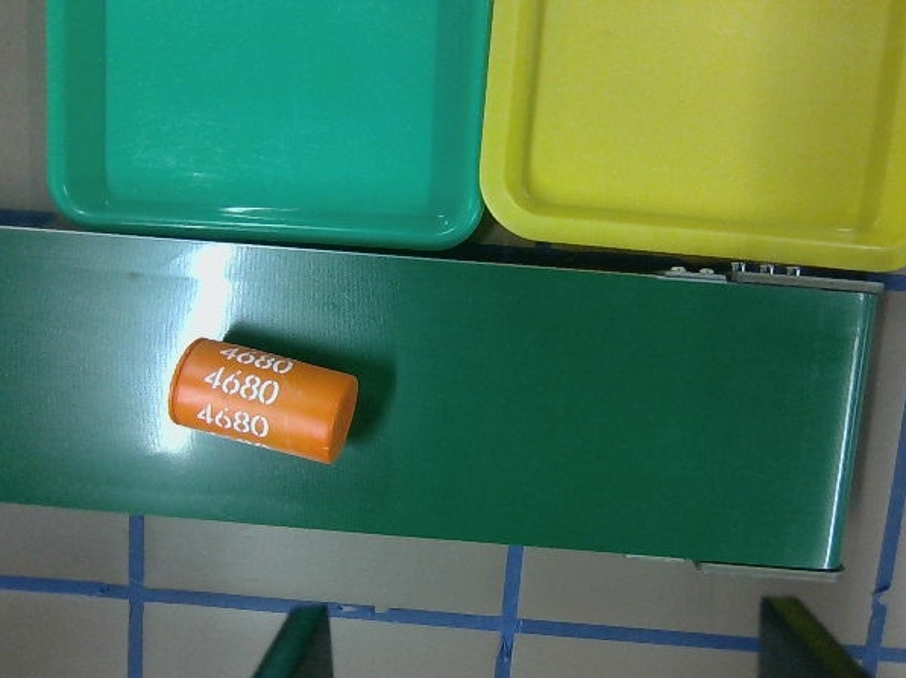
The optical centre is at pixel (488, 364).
[request] From the spot where the gripper fingertips meet, where is the orange cylinder? I want three numbers in inches, along the camera axes x right, y down, z forward.
[reply] (-5.3, -1.7, 7.4)
